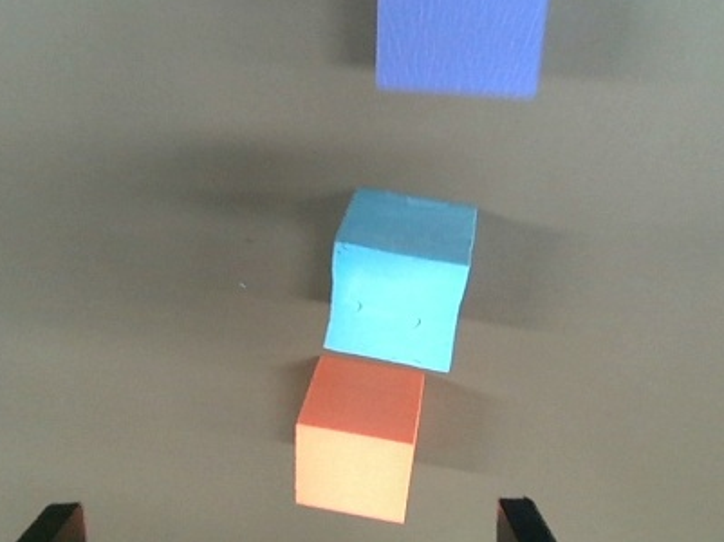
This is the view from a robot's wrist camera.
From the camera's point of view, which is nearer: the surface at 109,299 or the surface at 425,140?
the surface at 425,140

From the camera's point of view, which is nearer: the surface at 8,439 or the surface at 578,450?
the surface at 578,450

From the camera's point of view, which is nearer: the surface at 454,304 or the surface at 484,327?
the surface at 454,304

